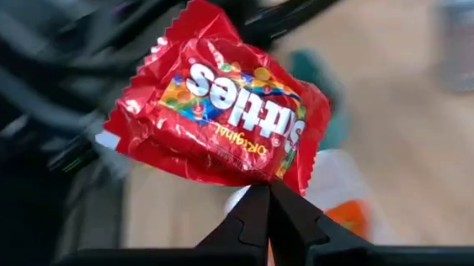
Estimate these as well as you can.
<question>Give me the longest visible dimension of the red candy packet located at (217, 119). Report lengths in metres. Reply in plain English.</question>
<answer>Lengthwise, the red candy packet located at (217, 119) comes in at around 0.077 metres.</answer>
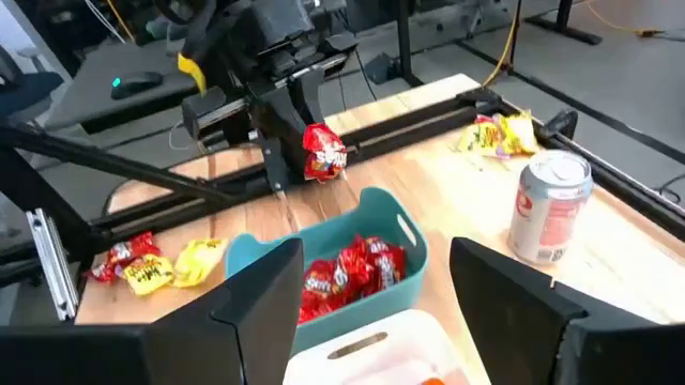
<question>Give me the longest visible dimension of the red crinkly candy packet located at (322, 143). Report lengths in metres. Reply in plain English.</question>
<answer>Lengthwise, the red crinkly candy packet located at (322, 143) comes in at around 0.058 metres.</answer>
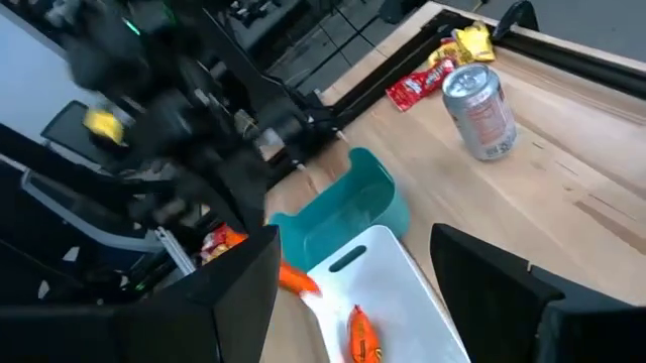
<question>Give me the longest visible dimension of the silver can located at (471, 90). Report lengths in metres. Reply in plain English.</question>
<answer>Lengthwise, the silver can located at (471, 90) comes in at around 0.126 metres.</answer>
